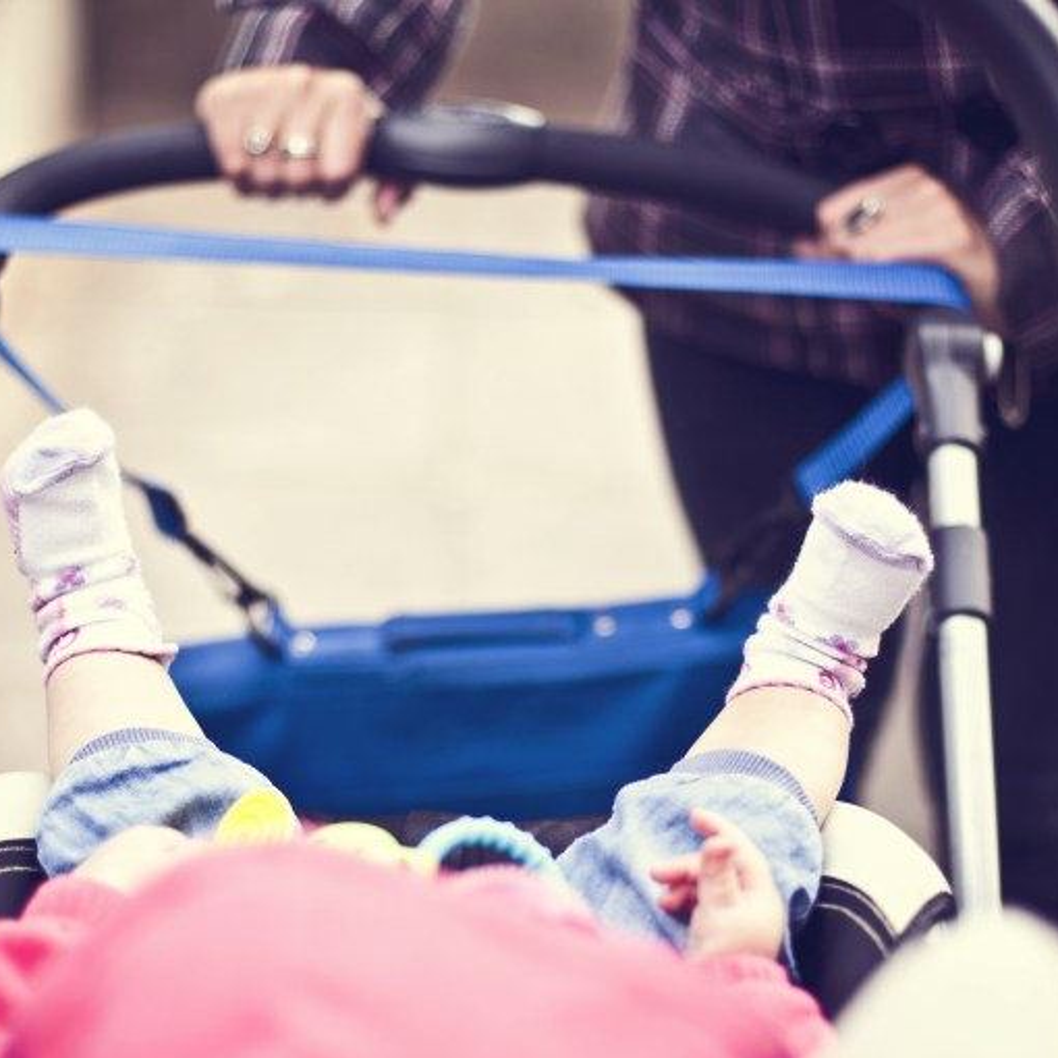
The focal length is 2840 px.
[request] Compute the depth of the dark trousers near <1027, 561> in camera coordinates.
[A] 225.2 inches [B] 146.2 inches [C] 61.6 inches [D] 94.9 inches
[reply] C
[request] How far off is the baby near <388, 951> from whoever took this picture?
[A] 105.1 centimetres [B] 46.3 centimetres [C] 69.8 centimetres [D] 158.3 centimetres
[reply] A
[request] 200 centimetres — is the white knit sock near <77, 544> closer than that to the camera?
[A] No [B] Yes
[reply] B
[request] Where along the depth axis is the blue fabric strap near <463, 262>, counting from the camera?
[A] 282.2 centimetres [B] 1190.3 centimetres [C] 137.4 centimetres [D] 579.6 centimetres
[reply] C
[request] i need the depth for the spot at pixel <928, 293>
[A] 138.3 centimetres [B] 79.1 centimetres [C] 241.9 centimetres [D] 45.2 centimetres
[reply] A
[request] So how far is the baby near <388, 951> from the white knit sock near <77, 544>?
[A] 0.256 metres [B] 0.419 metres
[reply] B
